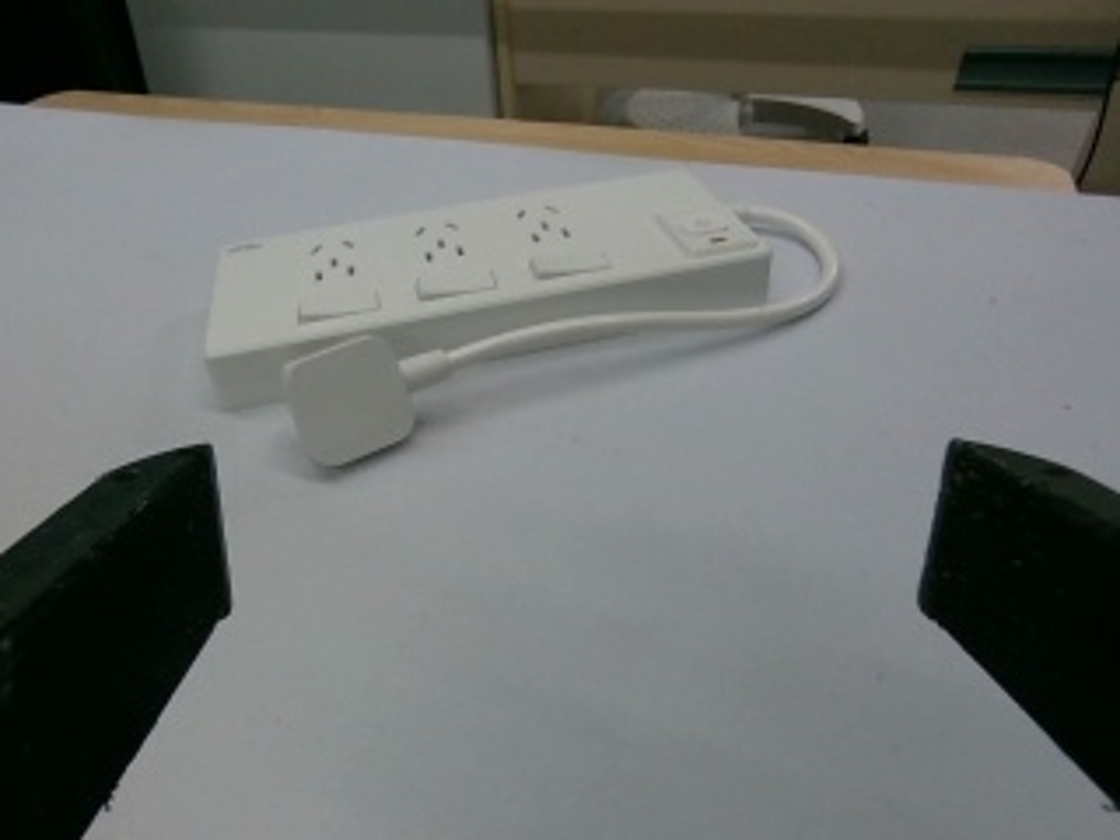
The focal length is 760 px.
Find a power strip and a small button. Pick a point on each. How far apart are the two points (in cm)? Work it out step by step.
Power strip: at (439, 278), depth: about 28.6 cm
Small button: at (561, 264), depth: about 28.9 cm
Offset across the image: about 4.6 cm
Depth offset = 28.9 - 28.6 = 0.3 cm
Distance = sqrt(offset across the image^2 + depth offset^2) = sqrt(4.6^2 + 0.3^2) = 4.6 cm
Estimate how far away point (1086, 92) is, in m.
1.18
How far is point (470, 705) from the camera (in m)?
0.18
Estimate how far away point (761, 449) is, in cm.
24.1
